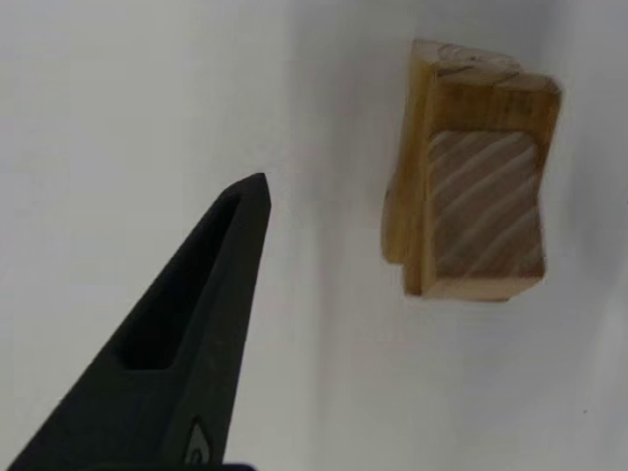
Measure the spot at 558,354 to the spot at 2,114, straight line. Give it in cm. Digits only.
20.8
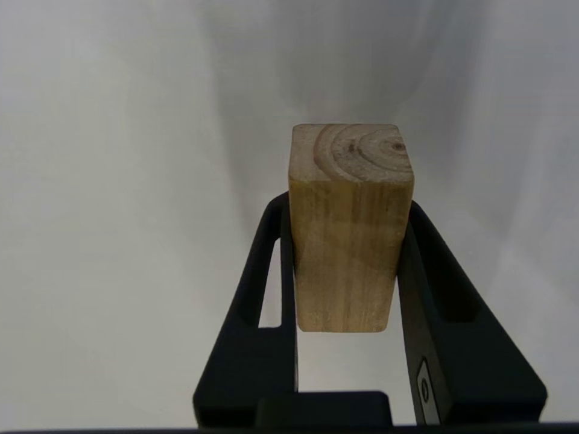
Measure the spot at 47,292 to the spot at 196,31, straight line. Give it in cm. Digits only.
14.9
